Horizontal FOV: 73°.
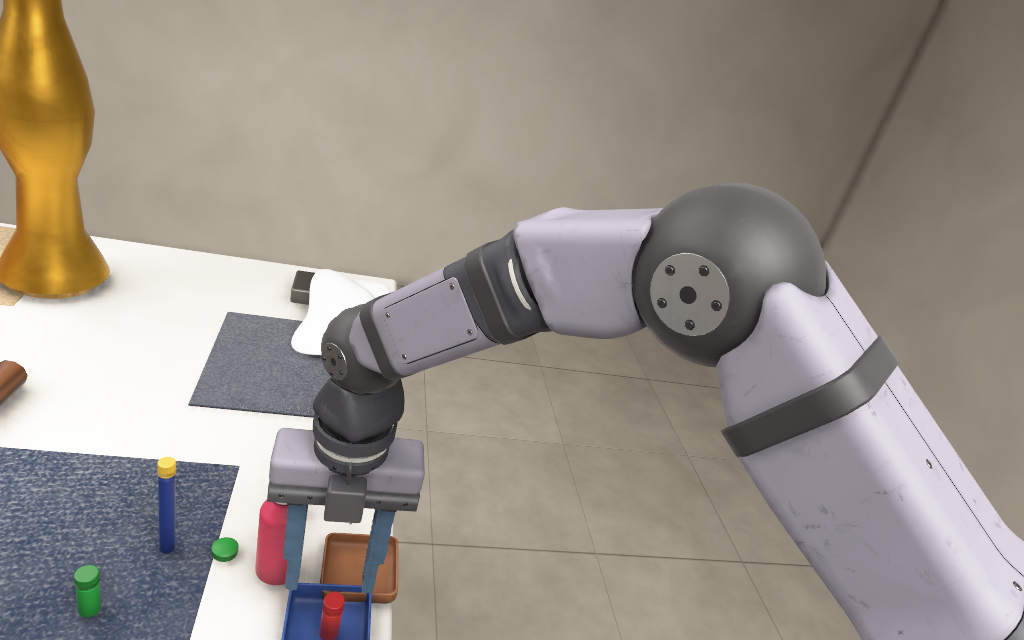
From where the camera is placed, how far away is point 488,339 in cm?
42.7

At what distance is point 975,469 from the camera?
226.5 cm

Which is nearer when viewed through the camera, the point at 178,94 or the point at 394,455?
the point at 394,455

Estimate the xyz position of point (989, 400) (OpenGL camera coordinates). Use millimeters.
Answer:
(1545, -260, -2249)

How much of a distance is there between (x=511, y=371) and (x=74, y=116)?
1.766 m

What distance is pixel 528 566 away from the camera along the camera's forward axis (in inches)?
70.94

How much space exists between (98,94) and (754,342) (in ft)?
8.990

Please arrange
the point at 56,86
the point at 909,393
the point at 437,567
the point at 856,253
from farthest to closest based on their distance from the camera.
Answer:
the point at 856,253
the point at 437,567
the point at 56,86
the point at 909,393

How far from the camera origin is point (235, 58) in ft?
7.956

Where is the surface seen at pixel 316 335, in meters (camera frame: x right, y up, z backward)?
(-0.324, -0.026, -1.150)

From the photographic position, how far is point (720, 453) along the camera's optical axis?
2.440m

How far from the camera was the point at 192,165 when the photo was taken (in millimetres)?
2591

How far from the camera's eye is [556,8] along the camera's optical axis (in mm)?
2482

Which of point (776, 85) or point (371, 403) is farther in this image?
point (776, 85)

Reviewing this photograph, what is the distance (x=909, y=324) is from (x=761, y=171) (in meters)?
0.838

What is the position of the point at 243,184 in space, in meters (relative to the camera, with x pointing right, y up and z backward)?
(-1.025, 0.517, -2.653)

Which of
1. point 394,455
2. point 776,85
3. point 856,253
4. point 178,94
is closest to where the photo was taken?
point 394,455

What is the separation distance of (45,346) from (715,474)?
1953 mm

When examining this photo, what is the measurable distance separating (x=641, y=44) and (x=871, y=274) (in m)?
1.316

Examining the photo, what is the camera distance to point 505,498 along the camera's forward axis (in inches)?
78.64

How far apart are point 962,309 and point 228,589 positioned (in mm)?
2502

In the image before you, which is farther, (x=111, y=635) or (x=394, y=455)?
(x=111, y=635)

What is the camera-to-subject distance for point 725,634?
1.761 m
